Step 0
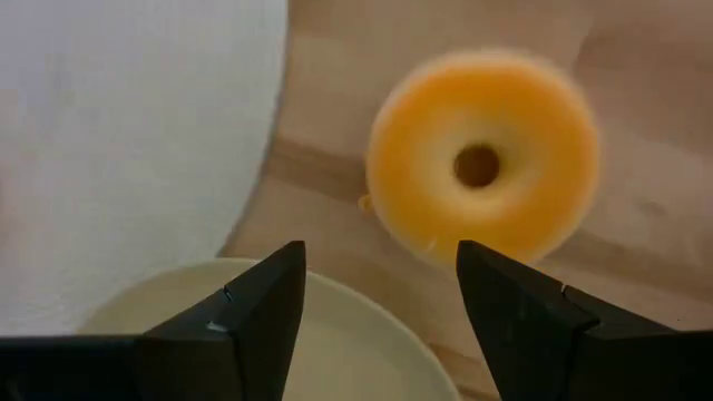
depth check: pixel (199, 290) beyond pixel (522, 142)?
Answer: Yes.
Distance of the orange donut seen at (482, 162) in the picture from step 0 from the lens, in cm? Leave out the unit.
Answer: 14.1
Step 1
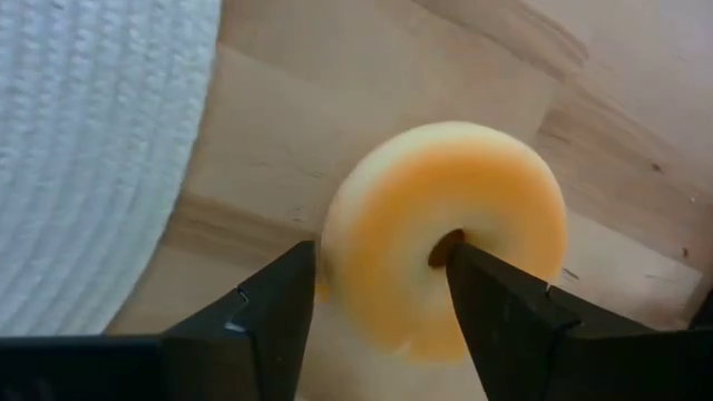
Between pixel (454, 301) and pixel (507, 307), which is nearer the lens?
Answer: pixel (507, 307)
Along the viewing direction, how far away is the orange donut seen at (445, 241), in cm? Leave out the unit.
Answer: 11.1
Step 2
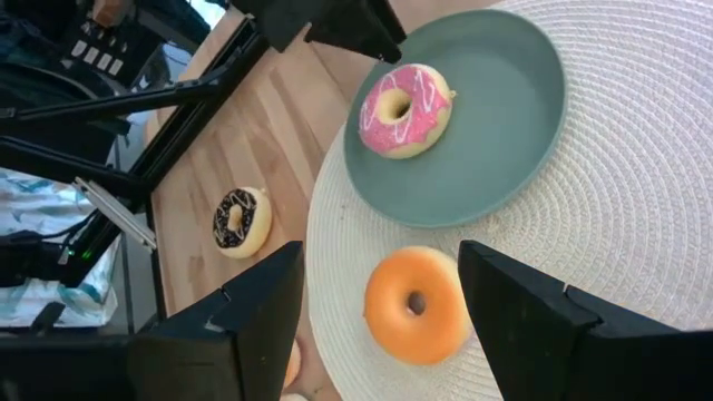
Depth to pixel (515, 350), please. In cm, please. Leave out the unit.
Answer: 7.8
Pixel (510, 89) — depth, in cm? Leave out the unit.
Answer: 27.4
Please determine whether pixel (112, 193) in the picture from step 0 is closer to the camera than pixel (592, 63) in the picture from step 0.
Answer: No.
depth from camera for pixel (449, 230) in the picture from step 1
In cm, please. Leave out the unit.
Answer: 11.0
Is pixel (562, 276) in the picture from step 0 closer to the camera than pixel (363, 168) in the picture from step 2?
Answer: Yes.
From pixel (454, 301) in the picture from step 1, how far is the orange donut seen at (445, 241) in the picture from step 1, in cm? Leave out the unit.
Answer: 1.9
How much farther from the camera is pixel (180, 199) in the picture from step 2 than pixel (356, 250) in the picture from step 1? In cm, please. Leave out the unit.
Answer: 43.6
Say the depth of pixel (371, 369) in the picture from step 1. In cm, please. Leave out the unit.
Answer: 14.0
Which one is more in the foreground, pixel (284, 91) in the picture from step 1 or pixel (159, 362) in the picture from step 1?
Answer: pixel (159, 362) in the picture from step 1
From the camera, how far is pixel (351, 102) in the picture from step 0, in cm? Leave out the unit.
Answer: 14.6
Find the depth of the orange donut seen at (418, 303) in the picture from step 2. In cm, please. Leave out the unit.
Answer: 25.6
